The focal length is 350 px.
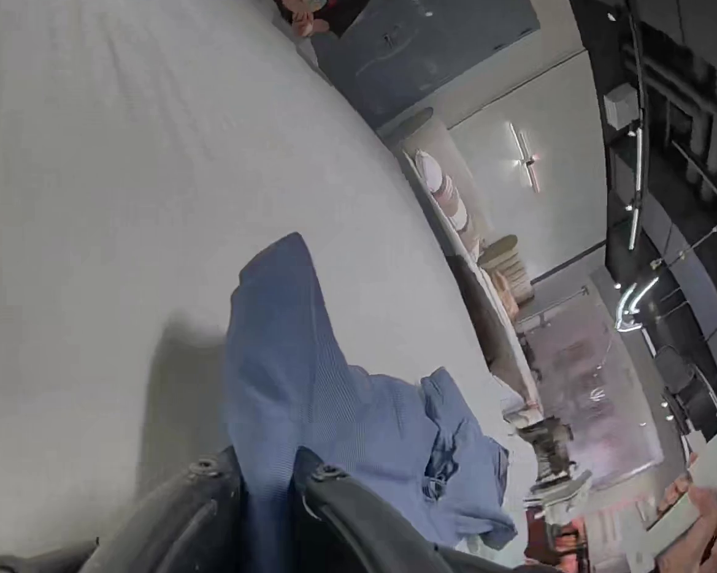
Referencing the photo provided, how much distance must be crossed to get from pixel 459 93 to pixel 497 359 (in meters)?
2.374

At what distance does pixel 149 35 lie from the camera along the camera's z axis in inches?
9.56

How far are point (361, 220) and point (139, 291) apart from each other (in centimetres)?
38.5

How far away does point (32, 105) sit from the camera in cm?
10.9

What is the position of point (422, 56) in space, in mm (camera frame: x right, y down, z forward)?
(630, -1912, 2533)

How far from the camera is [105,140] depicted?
147 millimetres

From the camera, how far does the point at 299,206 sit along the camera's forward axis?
328 mm

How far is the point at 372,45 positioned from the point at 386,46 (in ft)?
0.377

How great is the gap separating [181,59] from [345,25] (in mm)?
1378

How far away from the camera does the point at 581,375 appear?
6202 mm

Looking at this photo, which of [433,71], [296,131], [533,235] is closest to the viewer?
[296,131]

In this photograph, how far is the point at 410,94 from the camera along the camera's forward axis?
2817mm

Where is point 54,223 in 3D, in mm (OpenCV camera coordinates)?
(-123, -29, 105)

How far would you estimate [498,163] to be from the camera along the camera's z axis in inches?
141.33

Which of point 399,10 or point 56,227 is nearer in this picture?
point 56,227

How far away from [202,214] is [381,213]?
18.12 inches

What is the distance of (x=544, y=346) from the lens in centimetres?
688.1

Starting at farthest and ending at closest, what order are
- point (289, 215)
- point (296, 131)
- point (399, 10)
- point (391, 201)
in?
point (399, 10), point (391, 201), point (296, 131), point (289, 215)

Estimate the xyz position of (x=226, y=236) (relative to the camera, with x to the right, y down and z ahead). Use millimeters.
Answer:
(-82, -33, 207)

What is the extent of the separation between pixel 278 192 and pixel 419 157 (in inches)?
115.56

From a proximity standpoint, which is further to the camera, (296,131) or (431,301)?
(431,301)

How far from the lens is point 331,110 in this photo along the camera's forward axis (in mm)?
783

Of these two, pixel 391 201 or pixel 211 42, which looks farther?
pixel 391 201
